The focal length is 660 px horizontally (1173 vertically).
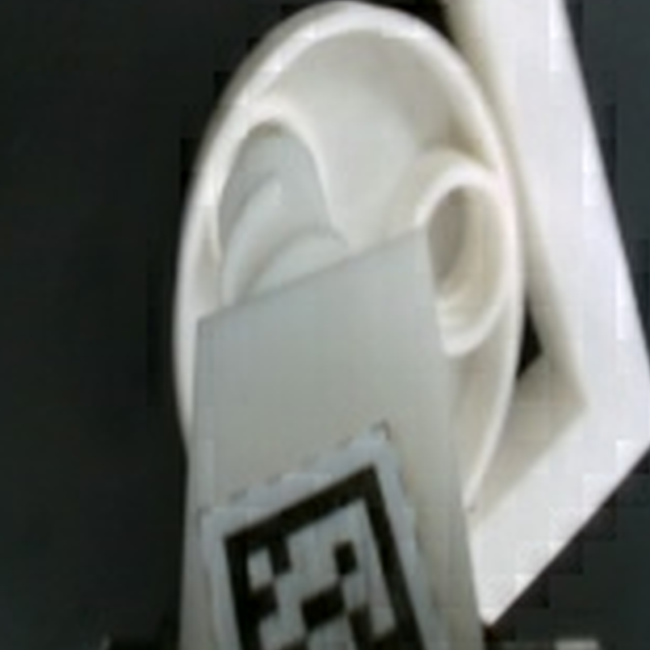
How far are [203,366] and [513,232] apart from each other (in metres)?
0.132

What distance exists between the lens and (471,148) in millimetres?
197

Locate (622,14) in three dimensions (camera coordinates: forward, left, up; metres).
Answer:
(0.219, -0.095, 0.056)

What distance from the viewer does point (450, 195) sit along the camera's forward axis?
210mm

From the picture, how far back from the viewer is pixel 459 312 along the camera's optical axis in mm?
206

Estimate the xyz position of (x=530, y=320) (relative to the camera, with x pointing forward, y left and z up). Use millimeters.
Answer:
(232, -70, 1)

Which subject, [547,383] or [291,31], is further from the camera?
[547,383]

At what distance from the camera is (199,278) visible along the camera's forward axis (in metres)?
0.183

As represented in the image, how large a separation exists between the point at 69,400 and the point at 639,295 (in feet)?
0.638

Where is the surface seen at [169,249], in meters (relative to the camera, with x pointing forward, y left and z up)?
(0.208, 0.049, 0.014)

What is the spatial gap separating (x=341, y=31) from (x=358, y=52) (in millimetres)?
12

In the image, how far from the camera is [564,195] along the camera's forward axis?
0.637 ft

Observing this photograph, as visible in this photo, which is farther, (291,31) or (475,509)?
(475,509)

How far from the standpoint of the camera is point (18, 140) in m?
0.195

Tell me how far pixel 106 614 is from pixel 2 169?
0.297ft

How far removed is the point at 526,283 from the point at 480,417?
3.2cm

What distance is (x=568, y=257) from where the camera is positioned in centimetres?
19.8

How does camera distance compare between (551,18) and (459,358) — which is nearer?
(551,18)

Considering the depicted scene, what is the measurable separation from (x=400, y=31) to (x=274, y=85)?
0.114 ft

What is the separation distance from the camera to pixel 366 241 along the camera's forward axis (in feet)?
0.690

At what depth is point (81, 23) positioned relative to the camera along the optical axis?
193 mm
